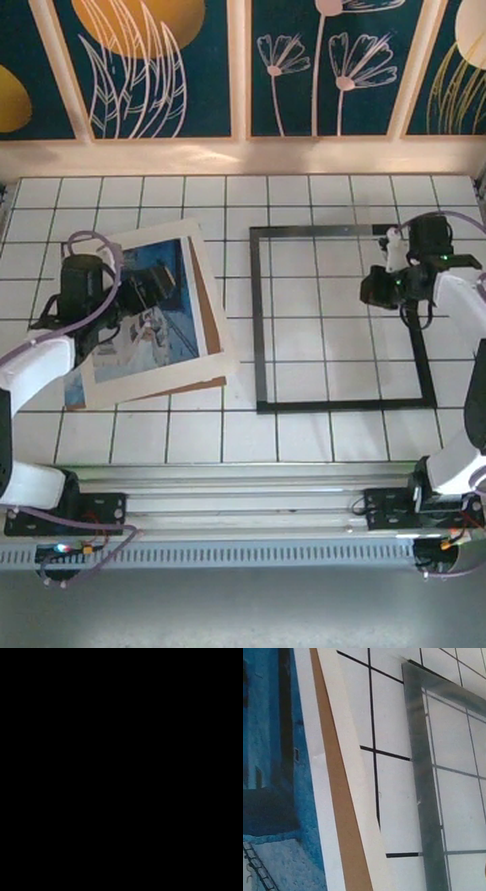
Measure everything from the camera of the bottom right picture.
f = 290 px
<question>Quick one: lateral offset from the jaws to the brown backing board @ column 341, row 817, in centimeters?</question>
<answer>Close to 1.2cm to the left.</answer>
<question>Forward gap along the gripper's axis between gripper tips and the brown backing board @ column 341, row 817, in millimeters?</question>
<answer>Close to 123mm.</answer>
